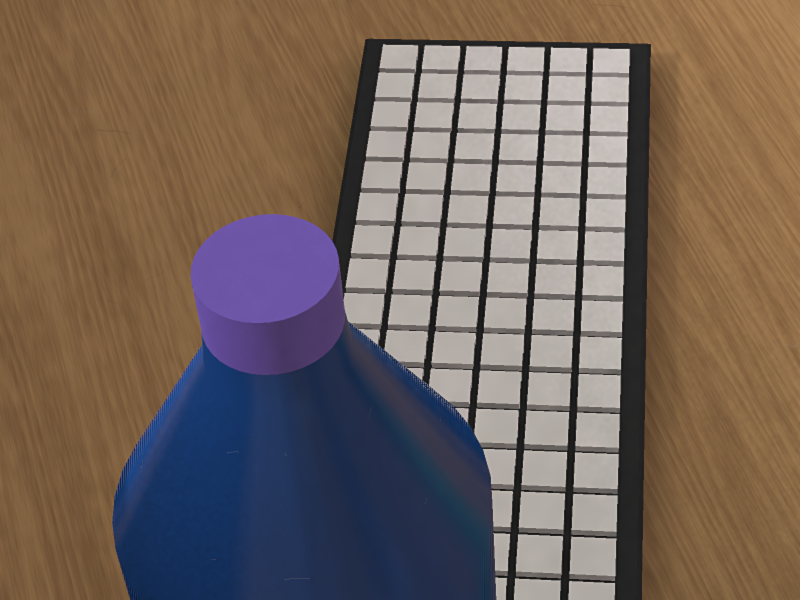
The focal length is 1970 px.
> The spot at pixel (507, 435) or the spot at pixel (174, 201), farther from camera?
The spot at pixel (174, 201).
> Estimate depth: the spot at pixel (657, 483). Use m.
Around 0.738 metres.
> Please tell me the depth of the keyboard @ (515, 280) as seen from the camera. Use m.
Around 0.789 metres.
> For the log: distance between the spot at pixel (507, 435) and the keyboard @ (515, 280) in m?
Around 0.079 metres.
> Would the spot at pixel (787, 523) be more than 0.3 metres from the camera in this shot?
Yes.
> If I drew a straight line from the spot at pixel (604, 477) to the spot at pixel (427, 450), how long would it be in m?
Around 0.300 metres.
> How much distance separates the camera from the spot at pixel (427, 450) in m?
Around 0.430 metres.
